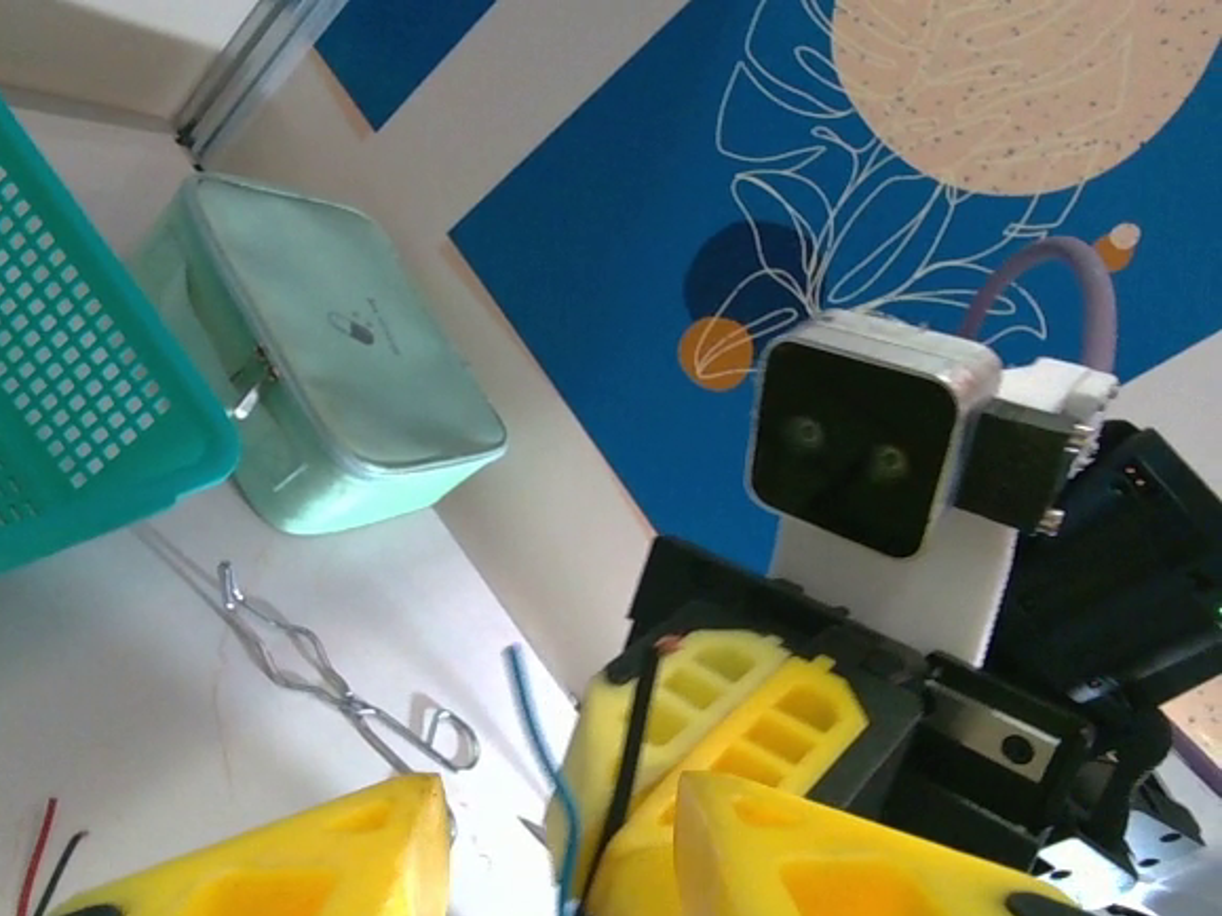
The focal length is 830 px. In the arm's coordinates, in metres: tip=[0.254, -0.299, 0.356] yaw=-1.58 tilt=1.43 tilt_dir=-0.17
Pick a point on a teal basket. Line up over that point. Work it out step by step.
Teal basket: pixel (66, 421)
Where the gripper would land: below the image
Error right in the image ≈ -0.073 m
Error up in the image ≈ 0.324 m
Image right, in the arm's axes = (cos(yaw), sin(yaw)) = (cos(-1.58), sin(-1.58)) = (-0.009, -1.000)
Image up, in the arm's axes = (-sin(yaw), cos(yaw)) = (1.000, -0.009)
Move = error right × image right + error up × image up = -0.073 × (-0.009, -1.000) + 0.324 × (1.000, -0.009) = (0.325, 0.070) m
Target = tip + move = (0.254, -0.299) + (0.325, 0.070) = (0.579, -0.229) m
Distance to move = √(0.325² + 0.070²) = 0.332 m
Lined up before the move (within 0.02 m)? 0.332 ≥ 0.02, so no
